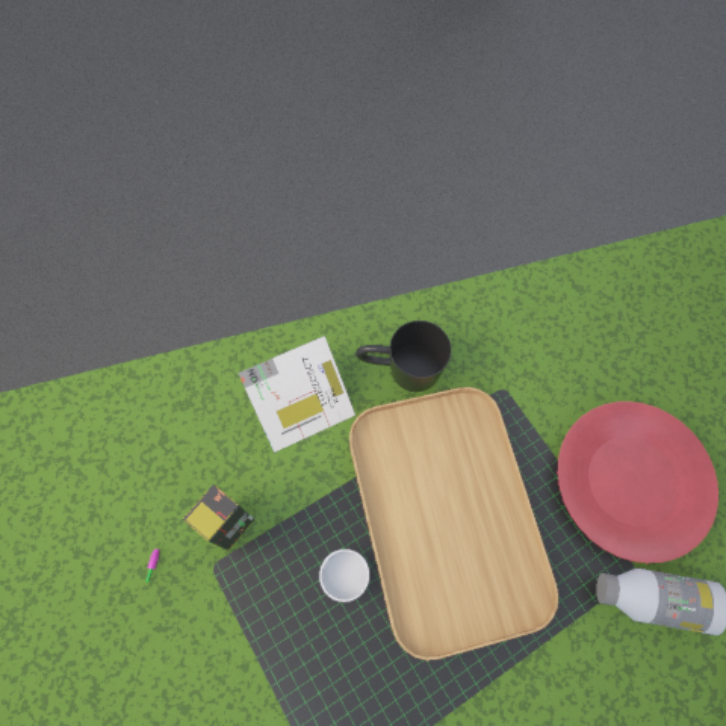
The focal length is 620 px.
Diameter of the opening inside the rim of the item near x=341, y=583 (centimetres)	4.8 cm
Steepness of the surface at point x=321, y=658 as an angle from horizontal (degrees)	0 deg
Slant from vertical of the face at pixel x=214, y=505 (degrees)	90 deg
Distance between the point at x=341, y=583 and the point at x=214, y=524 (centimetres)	16.0 cm
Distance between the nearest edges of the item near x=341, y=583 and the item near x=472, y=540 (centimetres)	1.1 cm
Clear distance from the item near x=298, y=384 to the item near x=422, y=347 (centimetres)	2.7 cm
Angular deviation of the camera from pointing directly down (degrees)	21 deg
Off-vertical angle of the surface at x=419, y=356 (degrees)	90 deg
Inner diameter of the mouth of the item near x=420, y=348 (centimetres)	6.8 cm
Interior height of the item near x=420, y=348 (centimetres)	5.7 cm
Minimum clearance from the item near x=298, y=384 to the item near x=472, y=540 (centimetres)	0.8 cm
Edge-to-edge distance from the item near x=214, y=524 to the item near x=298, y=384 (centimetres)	7.0 cm
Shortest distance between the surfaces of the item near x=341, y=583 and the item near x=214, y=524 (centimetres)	9.1 cm
